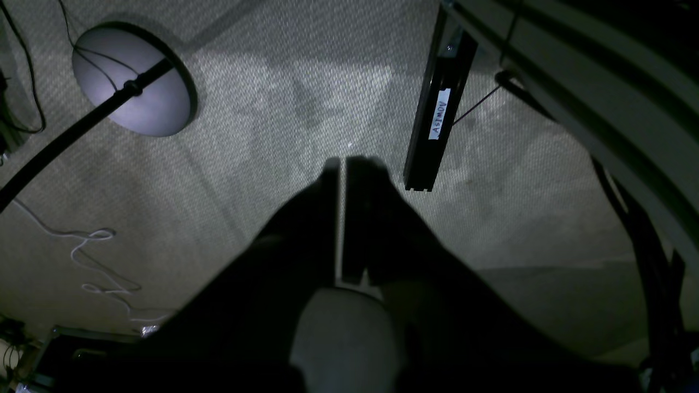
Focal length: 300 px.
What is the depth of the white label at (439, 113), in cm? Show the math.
Physical span ≈ 9.9 cm
Endpoints: (433, 139), (445, 89)
Apparent span = √((445 - 433)² + (139 - 89)²) = 51 px
Distance = focal length · physical span / apparent span = 300 · 9.9 / 51 = 58.2 cm
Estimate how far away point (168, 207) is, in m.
0.827
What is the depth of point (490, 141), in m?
0.665
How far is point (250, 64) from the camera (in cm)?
57.7
